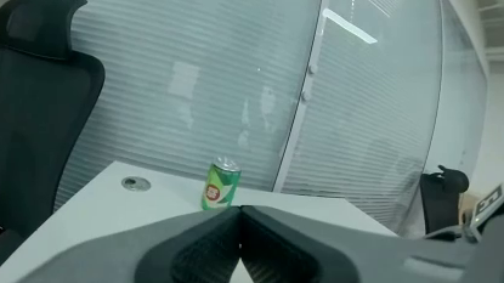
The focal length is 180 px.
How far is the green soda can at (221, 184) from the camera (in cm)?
36.6
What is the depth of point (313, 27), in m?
0.588
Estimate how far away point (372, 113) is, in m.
0.703
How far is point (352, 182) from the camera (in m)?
0.723
